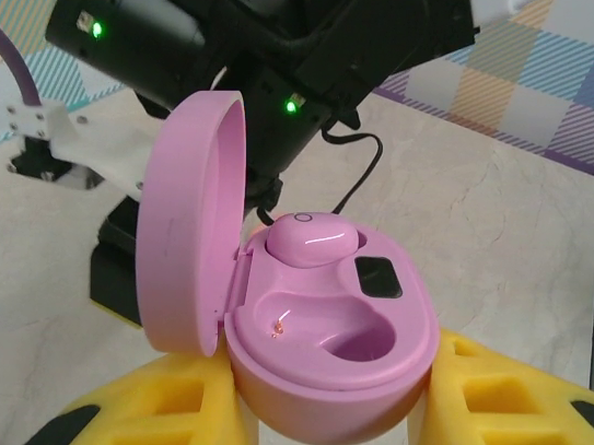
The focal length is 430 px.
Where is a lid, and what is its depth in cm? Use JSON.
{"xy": [190, 209], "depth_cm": 5.5}
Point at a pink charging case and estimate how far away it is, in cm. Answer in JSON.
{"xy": [322, 307], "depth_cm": 8.2}
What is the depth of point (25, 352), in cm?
34.6
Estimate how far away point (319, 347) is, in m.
0.077
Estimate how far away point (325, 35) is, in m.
0.164
